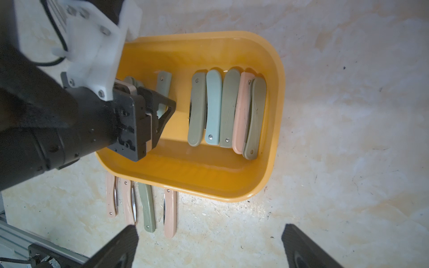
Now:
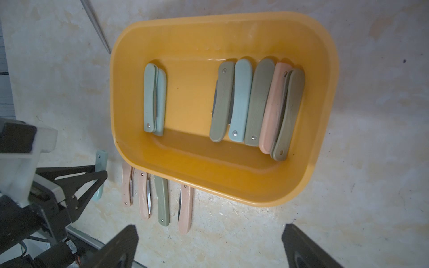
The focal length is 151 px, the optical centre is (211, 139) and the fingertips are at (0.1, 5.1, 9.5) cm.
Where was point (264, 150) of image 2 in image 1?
[237, 150]
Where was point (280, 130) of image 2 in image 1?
[249, 132]
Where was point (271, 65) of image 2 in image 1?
[237, 75]
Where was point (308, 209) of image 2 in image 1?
[281, 202]
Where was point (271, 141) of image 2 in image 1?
[242, 142]
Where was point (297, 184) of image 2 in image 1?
[262, 177]
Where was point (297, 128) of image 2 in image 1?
[264, 129]
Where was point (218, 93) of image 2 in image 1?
[193, 101]
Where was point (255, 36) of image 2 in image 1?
[222, 50]
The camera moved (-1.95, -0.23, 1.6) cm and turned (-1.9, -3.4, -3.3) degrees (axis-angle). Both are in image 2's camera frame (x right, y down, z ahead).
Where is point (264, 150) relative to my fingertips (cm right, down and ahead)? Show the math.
Same point in image 1: (237, 150)
Lens distortion: small
With the camera's turn undone = (237, 150) rotated by (1.9, 3.4, 3.3) degrees = (246, 147)
Parallax in x = 246 - 264 = -18 px
Pixels from centre = 246 - 211 = 35 px
Depth = (focal length * move right - pixels from centre * move ahead) / parallax = (151 * (-1.95) - 35 * 1.6) / (-18) = (-294.45 - 56) / (-18) = -350.45 / (-18) = 19.5 cm
Right of the camera = (x - centre x) * depth / focal length = (264 - 211) * 19.5 / 151 = 6.8 cm
Down from the camera = (y - centre y) * depth / focal length = (150 - 139) * 19.5 / 151 = 1.4 cm
Offset = (right, down, depth) - fingertips = (6.8, 1.4, 19.5) - (0.1, 5.1, 9.5) = (6.7, -3.7, 10.0) cm
Between the fingers? no
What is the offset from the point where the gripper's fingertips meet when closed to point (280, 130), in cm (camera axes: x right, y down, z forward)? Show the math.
Same point in image 1: (249, 132)
Lens distortion: small
With the camera's turn undone = (249, 132) rotated by (1.9, 3.4, 3.3) degrees = (259, 129)
Parallax in x = 259 - 280 = -21 px
Pixels from centre = 259 - 211 = 48 px
Depth = (focal length * move right - pixels from centre * move ahead) / parallax = (151 * (-1.95) - 48 * 1.6) / (-21) = (-294.45 - 76.8) / (-21) = -371.25 / (-21) = 17.7 cm
Right of the camera = (x - centre x) * depth / focal length = (280 - 211) * 17.7 / 151 = 8.1 cm
Down from the camera = (y - centre y) * depth / focal length = (130 - 139) * 17.7 / 151 = -1.1 cm
Offset = (right, down, depth) - fingertips = (8.1, -1.1, 17.7) - (0.1, 5.1, 9.5) = (8.0, -6.2, 8.2) cm
Between the fingers? no
